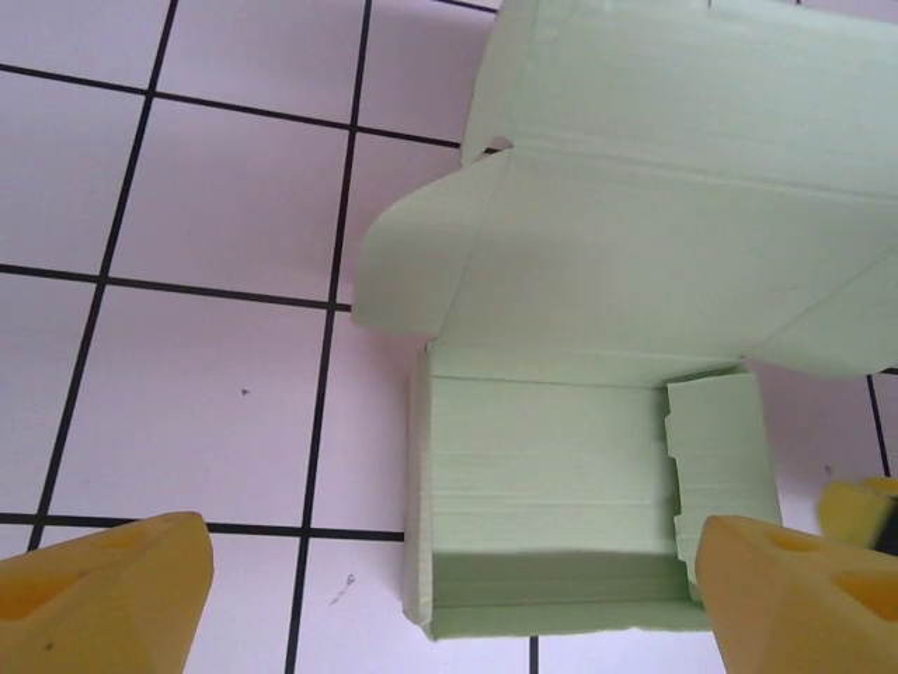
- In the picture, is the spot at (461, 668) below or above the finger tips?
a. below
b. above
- a
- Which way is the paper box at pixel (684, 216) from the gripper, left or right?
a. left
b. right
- b
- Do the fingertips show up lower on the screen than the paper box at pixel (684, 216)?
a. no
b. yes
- b
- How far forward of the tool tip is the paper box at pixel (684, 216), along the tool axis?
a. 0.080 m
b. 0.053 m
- a
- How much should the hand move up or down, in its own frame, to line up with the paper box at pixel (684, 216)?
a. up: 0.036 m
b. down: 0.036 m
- a
